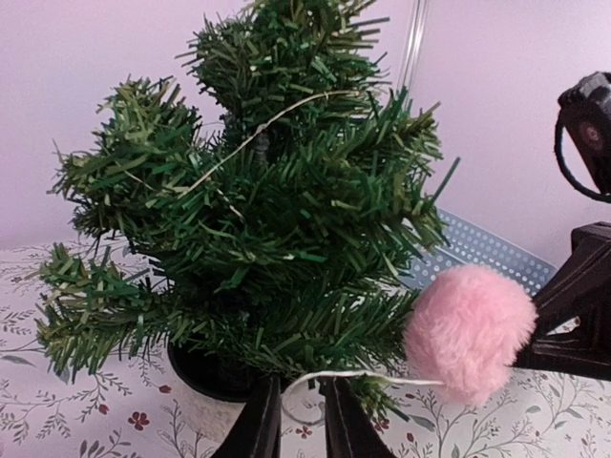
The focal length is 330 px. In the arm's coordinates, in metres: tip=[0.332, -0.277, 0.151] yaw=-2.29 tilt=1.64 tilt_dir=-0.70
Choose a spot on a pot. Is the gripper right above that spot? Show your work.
Pot: at (202, 413)
Going straight down, the gripper lands: below the image
Error right in the image ≈ -0.046 m
Error up in the image ≈ 0.054 m
Image right, in the arm's axes = (cos(yaw), sin(yaw)) = (cos(-2.29), sin(-2.29)) = (-0.659, -0.752)
Image up, in the arm's axes = (-sin(yaw), cos(yaw)) = (0.752, -0.659)
Move = error right * image right + error up * image up = -0.046 * (-0.659, -0.752) + 0.054 * (0.752, -0.659) = (0.071, -0.001) m
New position = tip + move = (0.332, -0.277) + (0.071, -0.001) = (0.403, -0.278) m
Length of the move = sqrt(0.071^2 + (-0.001)^2) = 0.071 m
Lined up (within 0.02 m)? 0.071 >= 0.02, so no
